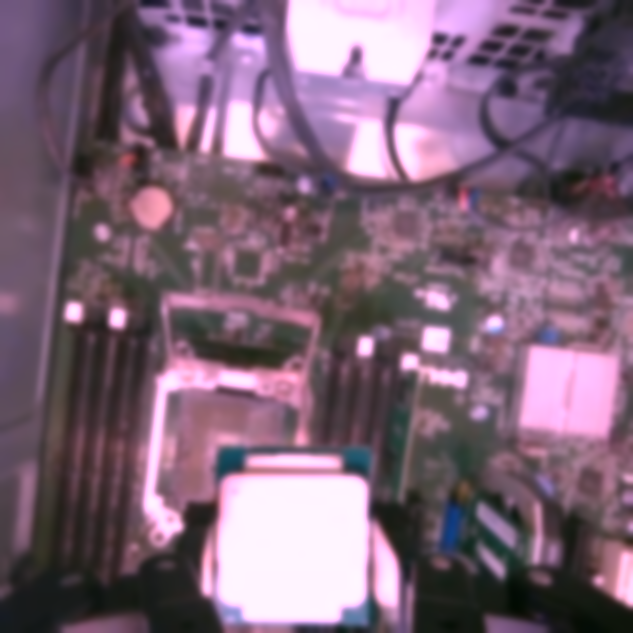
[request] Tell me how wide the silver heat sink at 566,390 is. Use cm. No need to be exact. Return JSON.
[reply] {"value_cm": 5}
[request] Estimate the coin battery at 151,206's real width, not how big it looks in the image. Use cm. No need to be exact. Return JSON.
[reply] {"value_cm": 2}
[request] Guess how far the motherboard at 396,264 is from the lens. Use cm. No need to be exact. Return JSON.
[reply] {"value_cm": 26}
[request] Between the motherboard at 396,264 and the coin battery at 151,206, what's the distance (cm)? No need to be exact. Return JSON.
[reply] {"value_cm": 12}
